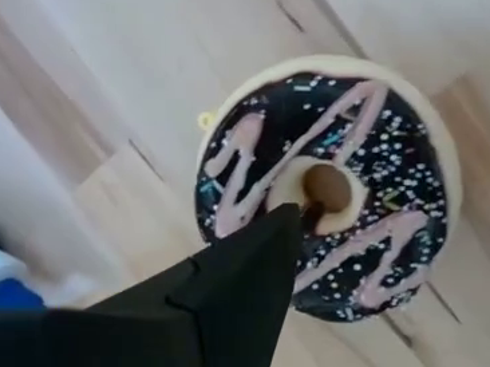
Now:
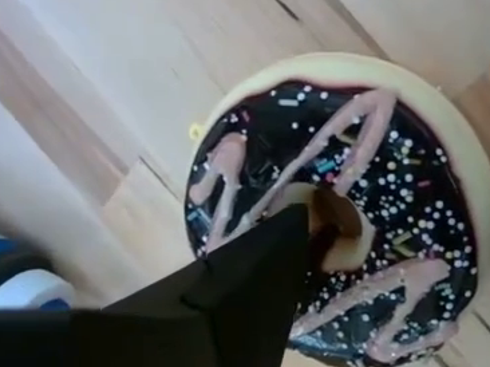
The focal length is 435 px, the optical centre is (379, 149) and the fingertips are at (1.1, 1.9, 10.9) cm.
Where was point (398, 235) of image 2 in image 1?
[387, 193]
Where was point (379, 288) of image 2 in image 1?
[370, 240]
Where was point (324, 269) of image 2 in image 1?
[319, 233]
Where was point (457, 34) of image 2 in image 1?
[430, 52]
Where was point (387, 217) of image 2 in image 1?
[379, 179]
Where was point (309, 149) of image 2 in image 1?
[318, 125]
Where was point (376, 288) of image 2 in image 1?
[367, 240]
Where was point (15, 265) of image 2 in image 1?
out of view
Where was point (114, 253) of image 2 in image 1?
[80, 232]
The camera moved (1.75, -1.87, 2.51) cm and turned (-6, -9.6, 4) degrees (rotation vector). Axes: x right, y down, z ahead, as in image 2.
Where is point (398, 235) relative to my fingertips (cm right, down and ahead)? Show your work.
Same point in image 1: (387, 193)
Lens distortion: small
Corrected for the turn = (387, 193) rotated by (6, 9.6, -4) degrees = (462, 144)
Shift in y = 144 − 235 = -91 px
Pixels from centre = 144 − 149 = -5 px
Depth = (focal length × move down − pixels from centre × move ahead) ÷ shift = (435 × (-1.87) − (-5) × 2.51) ÷ (-91) = (-813.45 − (-12.55)) ÷ (-91) = -800.9 ÷ (-91) = 8.8 cm
Right of the camera = (x − centre x) × depth ÷ focal length = (398 − 379) × 8.8 ÷ 435 = 0.4 cm
Down from the camera = (y − centre y) × depth ÷ focal length = (235 − 149) × 8.8 ÷ 435 = 1.7 cm
From the fingertips = (right, down, depth) − fingertips = (0.4, 1.7, 8.8) − (1.1, 1.9, 10.9) = (-0.7, -0.2, -2.1) cm
Would closing now pinch that exact spot? yes
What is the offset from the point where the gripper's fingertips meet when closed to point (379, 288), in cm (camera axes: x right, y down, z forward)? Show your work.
Same point in image 1: (370, 240)
Lens distortion: small
Corrected for the turn = (370, 240) rotated by (6, 9.6, -4) degrees = (448, 192)
Shift in y = 192 − 288 = -96 px
Pixels from centre = 192 − 149 = 43 px
Depth = (focal length × move down − pixels from centre × move ahead) ÷ shift = (435 × (-1.87) − 43 × 2.51) ÷ (-96) = (-813.45 − 107.93) ÷ (-96) = -921.38 ÷ (-96) = 9.6 cm
Right of the camera = (x − centre x) × depth ÷ focal length = (379 − 379) × 9.6 ÷ 435 = 0.0 cm
Down from the camera = (y − centre y) × depth ÷ focal length = (288 − 149) × 9.6 ÷ 435 = 3.1 cm
From the fingertips = (right, down, depth) − fingertips = (0.0, 3.1, 9.6) − (1.1, 1.9, 10.9) = (-1.1, 1.2, -1.3) cm
Would closing now pinch that exact spot? yes
